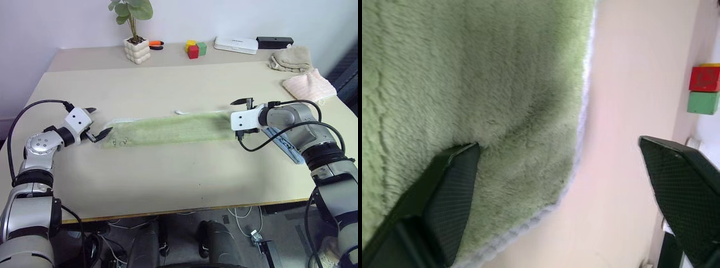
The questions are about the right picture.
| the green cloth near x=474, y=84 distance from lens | 8.2 cm. |
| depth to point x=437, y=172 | 6.5 cm. |
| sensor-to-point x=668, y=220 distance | 8.0 cm. |
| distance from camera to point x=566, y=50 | 11.4 cm. |
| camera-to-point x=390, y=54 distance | 6.3 cm. |
